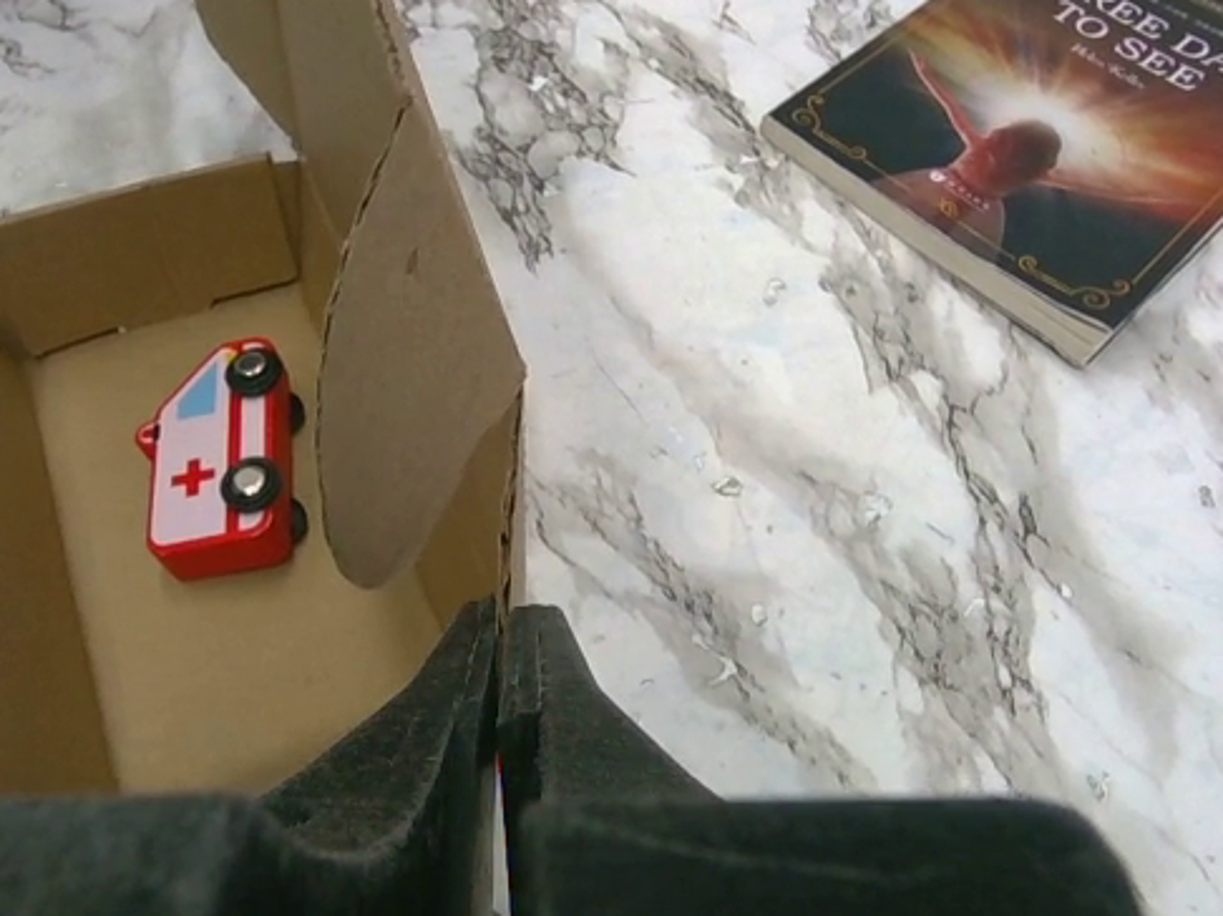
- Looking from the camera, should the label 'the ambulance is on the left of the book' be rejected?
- no
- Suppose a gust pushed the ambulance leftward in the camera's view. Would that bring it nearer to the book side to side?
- no
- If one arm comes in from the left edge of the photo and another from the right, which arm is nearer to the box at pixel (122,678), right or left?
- left
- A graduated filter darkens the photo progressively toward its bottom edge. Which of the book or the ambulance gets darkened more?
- the ambulance
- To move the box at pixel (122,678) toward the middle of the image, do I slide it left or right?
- right
